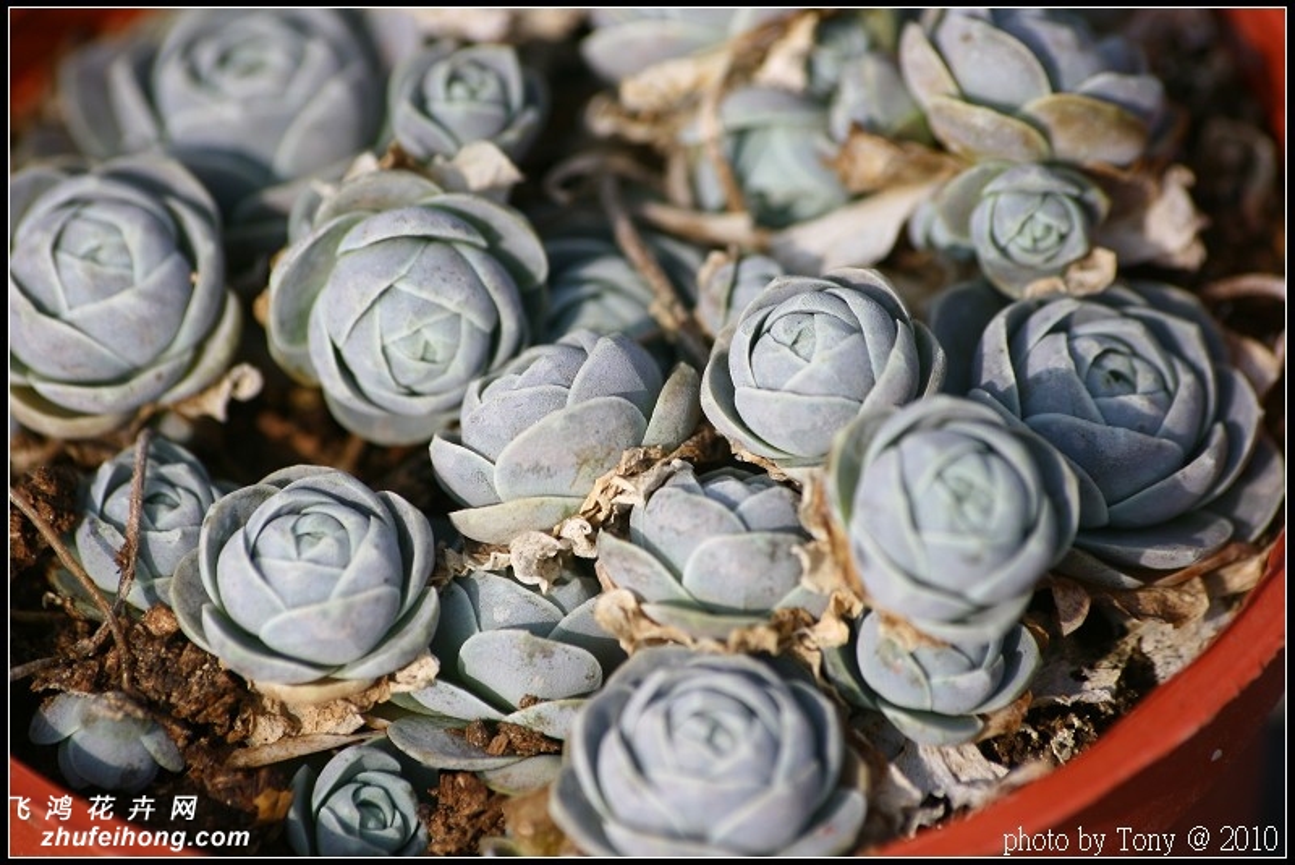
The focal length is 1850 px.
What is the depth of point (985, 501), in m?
0.169
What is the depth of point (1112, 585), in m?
0.198
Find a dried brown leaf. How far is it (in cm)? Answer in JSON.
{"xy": [290, 749], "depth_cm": 19.5}
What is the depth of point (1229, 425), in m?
0.207
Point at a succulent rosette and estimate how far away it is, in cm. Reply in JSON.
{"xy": [708, 763], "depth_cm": 17.0}
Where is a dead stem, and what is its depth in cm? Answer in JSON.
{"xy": [84, 583], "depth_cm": 20.1}
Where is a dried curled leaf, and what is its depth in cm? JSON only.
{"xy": [331, 703], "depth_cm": 19.3}
